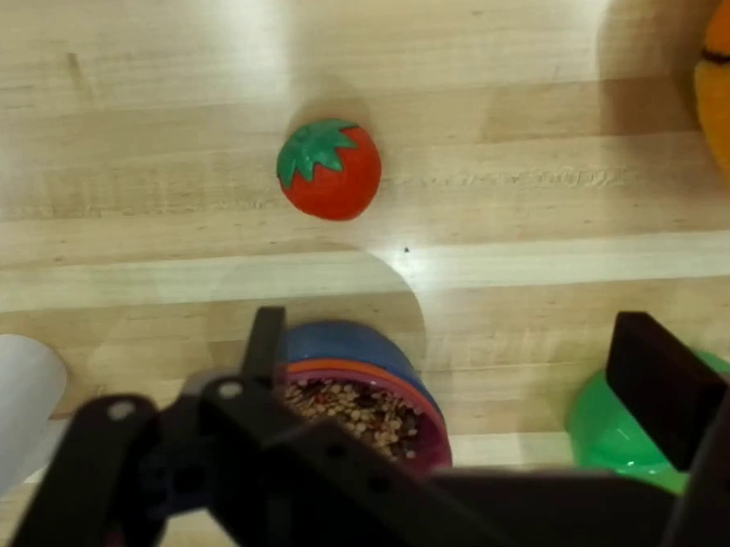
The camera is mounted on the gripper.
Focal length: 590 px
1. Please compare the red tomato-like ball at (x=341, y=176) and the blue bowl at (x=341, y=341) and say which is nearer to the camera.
Pretty sure it's the red tomato-like ball.
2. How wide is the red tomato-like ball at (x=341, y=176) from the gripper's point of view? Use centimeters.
Around 4 cm, I'd say.
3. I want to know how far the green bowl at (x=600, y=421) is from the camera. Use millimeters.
Close to 316 mm.
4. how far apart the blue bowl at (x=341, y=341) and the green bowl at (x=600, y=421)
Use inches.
That's roughly 6 in.
